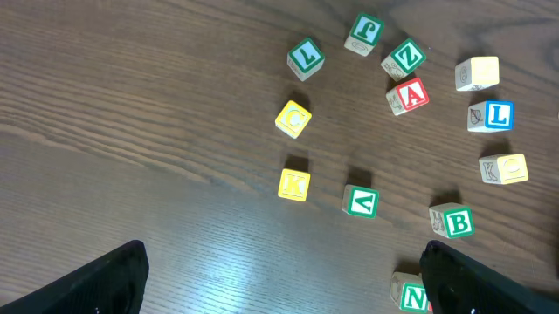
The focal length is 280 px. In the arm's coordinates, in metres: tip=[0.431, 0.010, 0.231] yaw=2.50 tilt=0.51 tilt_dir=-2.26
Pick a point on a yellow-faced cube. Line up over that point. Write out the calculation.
Yellow-faced cube: at (293, 118)
Going straight down, the gripper lands at: (275, 196)
Error right in the picture ~ 0.019 m
Error up in the picture ~ 0.087 m
Picture right, in the arm's axes = (cos(yaw), sin(yaw)) = (cos(2.50), sin(2.50)) = (-0.801, 0.598)
Picture up, in the arm's axes = (-sin(yaw), cos(yaw)) = (-0.598, -0.801)
Move = error right * picture right + error up * picture up = 0.019 * (-0.801, 0.598) + 0.087 * (-0.598, -0.801) = (-0.067, -0.058) m
New position = tip + move = (0.431, 0.010) + (-0.067, -0.058) = (0.364, -0.048) m
Length of the move = sqrt((-0.067)**2 + (-0.058)**2) = 0.089 m
Already lined up (within 0.02 m)? 0.089 >= 0.02, so no
